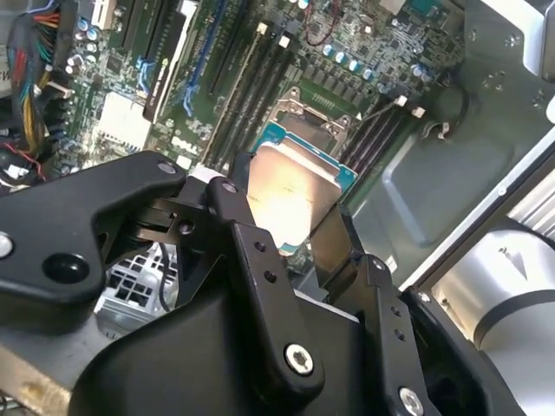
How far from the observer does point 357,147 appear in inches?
13.41

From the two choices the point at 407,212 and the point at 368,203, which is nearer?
the point at 407,212

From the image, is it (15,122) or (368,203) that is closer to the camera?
(15,122)

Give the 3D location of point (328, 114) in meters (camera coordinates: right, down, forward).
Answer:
(0.049, -0.088, 0.325)

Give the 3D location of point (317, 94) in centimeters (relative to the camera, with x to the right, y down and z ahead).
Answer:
(3.8, -10.4, 31.5)

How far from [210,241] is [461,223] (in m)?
0.17

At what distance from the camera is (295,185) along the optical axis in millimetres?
144

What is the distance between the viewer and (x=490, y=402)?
0.272 feet

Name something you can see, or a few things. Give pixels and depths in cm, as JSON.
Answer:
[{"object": "cpu", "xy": [290, 191], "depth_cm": 14.5}]

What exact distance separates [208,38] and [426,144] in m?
0.21

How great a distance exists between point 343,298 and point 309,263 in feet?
1.01

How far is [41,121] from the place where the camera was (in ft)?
0.91

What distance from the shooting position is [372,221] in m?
0.34

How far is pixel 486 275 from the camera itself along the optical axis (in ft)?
1.25

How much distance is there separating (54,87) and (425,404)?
1.210ft

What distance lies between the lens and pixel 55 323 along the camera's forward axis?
58 mm

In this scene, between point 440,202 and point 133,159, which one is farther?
point 440,202

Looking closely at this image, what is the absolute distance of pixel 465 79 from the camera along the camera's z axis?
286 millimetres
